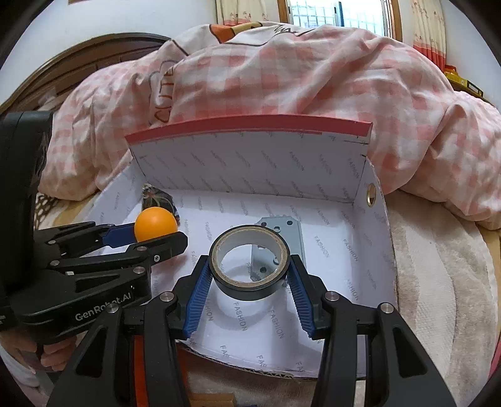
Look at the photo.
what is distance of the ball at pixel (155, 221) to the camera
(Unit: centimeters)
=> approx. 14.1 cm
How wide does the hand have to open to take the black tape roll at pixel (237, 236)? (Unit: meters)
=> approx. 0.046 m
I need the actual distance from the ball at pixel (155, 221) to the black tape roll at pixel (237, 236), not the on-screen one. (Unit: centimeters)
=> approx. 6.9 cm
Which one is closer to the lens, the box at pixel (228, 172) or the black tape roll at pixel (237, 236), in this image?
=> the black tape roll
